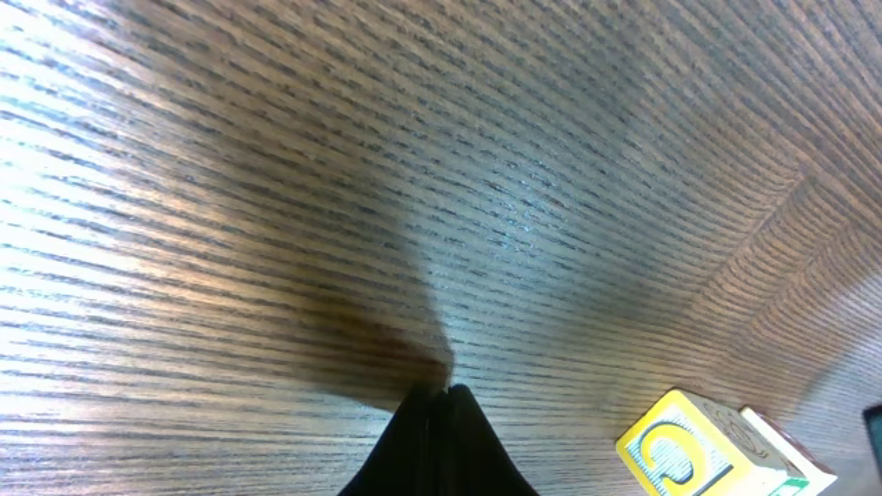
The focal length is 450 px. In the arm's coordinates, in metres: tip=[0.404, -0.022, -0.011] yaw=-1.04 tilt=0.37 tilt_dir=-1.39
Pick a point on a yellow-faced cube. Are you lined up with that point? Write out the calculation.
Yellow-faced cube: pixel (693, 452)
Spot straight below the gripper: (432, 391)
Error right in the image ≈ 0.075 m
Error up in the image ≈ -0.040 m
Image right, in the arm's axes = (cos(yaw), sin(yaw)) = (cos(-1.04), sin(-1.04)) = (0.506, -0.862)
Image up, in the arm's axes = (-sin(yaw), cos(yaw)) = (0.862, 0.506)
Move = error right × image right + error up × image up = 0.075 × (0.506, -0.862) + (-0.040) × (0.862, 0.506) = (0.003, -0.085) m
New position = tip + move = (0.404, -0.022) + (0.003, -0.085) = (0.407, -0.107) m
Length of the move = √(0.003² + (-0.085)²) = 0.085 m
Lined up (within 0.02 m)? 0.085 ≥ 0.02, so no
